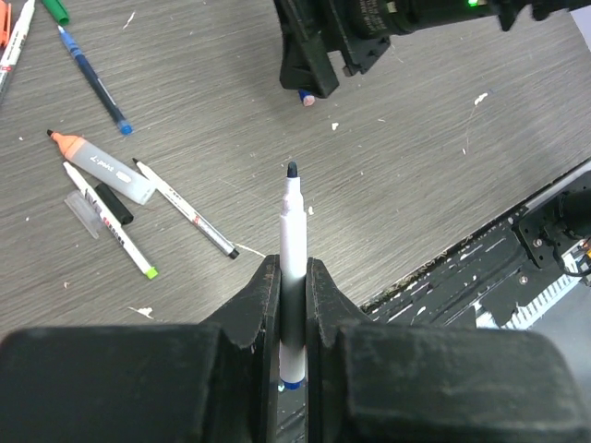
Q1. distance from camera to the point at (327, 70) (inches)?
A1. Approximately 12.1 in

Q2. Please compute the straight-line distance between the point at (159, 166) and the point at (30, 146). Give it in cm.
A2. Approximately 10.8 cm

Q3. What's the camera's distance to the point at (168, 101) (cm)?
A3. Approximately 36.2 cm

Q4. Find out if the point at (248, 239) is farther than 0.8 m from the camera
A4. No

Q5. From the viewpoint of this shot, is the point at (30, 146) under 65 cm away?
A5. Yes

